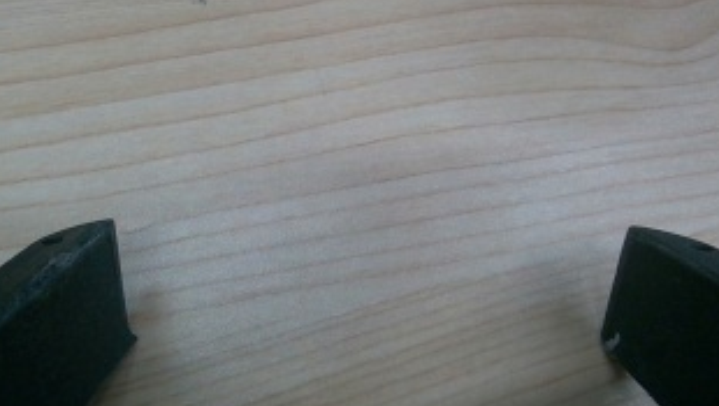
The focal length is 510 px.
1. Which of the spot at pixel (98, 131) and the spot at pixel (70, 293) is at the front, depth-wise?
The spot at pixel (70, 293).
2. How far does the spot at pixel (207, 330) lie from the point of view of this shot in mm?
95 mm.
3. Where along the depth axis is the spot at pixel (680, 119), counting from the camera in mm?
129 mm.
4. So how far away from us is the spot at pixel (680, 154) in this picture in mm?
124 mm.
